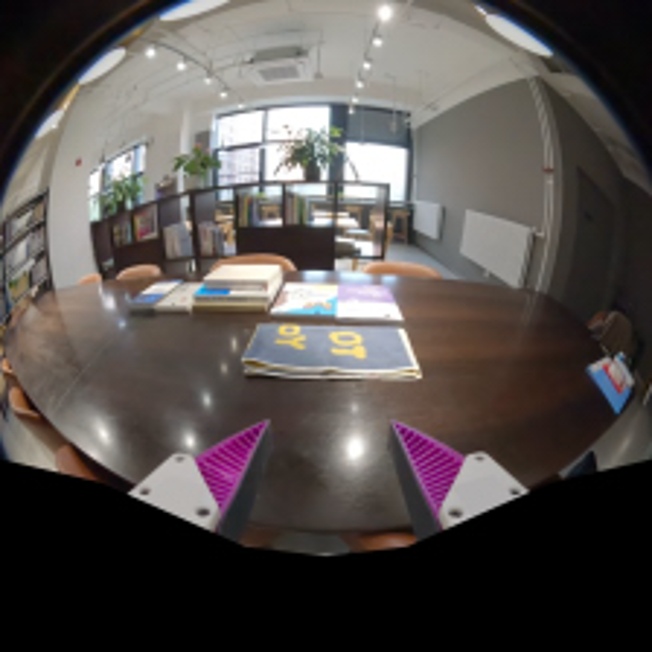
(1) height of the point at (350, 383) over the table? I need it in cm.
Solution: 0.0 cm
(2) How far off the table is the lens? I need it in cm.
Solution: 33.4 cm
